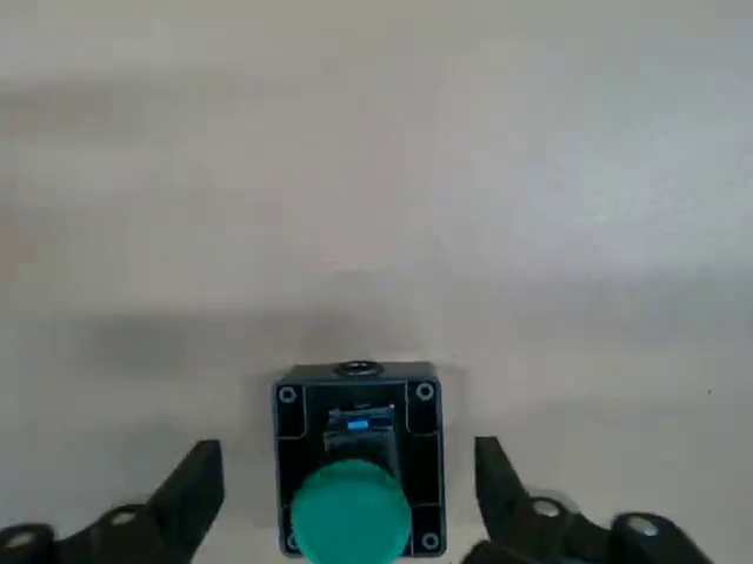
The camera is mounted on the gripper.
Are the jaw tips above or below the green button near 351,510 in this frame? above
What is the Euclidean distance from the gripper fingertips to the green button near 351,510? roughly 0.026 meters
